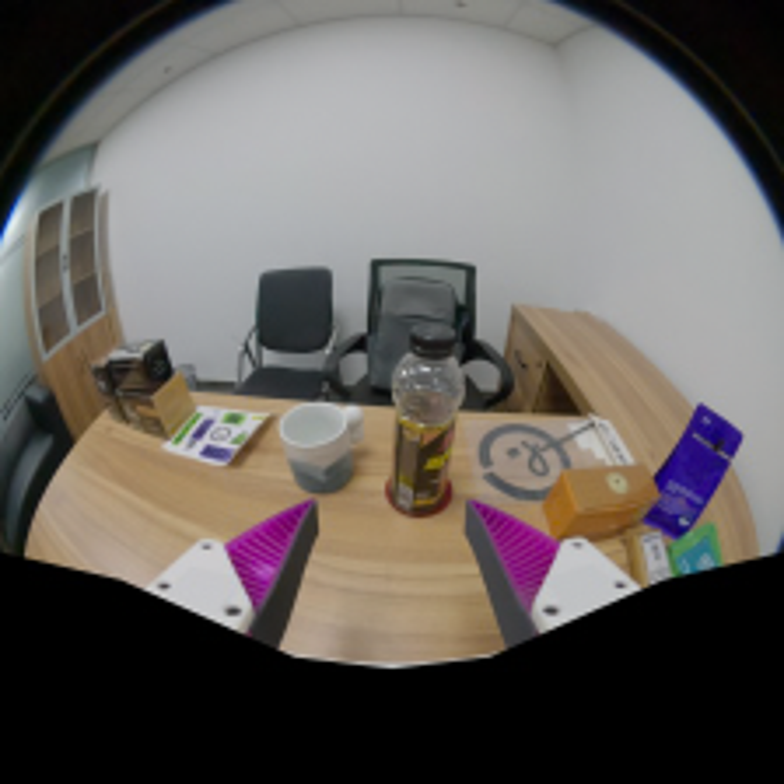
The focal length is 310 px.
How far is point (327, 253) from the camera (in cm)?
144.3
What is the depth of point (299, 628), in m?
0.227
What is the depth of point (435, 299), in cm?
102.5
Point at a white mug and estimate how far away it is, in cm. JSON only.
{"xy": [323, 460], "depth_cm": 35.2}
